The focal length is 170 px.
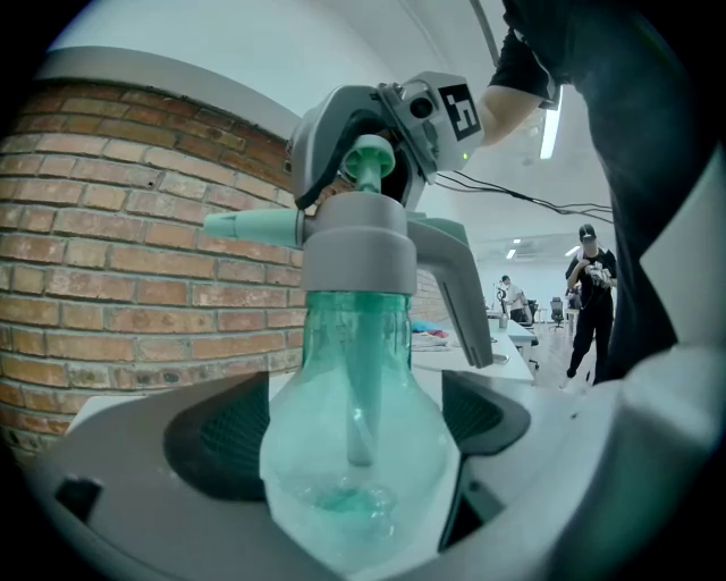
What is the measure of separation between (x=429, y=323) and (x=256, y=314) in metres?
1.003

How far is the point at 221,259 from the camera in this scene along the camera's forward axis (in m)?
0.319

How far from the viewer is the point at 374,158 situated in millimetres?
90

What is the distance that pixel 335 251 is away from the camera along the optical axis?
0.242 ft

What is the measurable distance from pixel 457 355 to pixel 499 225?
3.333 metres

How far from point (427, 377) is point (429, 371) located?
3.8cm

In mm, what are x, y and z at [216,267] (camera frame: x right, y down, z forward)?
(-320, -52, 309)

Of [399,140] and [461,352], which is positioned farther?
[461,352]

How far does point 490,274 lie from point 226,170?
5411 mm

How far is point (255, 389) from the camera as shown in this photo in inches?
3.05

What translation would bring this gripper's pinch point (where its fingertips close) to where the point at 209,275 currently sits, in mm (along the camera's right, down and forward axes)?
(-336, -87, 187)

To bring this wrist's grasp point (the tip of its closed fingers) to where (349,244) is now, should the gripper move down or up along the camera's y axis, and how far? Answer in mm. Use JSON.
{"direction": "up", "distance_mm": 73}

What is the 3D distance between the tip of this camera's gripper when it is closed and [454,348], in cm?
72.1

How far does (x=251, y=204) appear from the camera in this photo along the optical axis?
0.367m

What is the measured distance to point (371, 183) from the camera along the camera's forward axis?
0.088 metres

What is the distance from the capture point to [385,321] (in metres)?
0.095

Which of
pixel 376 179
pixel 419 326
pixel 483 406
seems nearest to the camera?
pixel 483 406

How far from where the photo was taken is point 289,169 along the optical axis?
44.6cm

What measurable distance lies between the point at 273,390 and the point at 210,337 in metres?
0.184

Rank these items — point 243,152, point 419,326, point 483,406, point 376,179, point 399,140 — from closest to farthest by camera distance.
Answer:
point 483,406
point 376,179
point 399,140
point 243,152
point 419,326

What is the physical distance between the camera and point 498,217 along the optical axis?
7.961 feet

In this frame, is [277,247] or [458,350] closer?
[277,247]

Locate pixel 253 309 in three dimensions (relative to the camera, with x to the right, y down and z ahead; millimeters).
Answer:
(-262, 45, 376)

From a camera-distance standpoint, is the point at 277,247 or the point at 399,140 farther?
the point at 277,247

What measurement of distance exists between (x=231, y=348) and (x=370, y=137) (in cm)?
44.8

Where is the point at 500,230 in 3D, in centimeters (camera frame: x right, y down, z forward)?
(272.1, -116.7, 268.4)

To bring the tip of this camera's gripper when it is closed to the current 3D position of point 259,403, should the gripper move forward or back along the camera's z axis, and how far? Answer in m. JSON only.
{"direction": "back", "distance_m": 0.032}
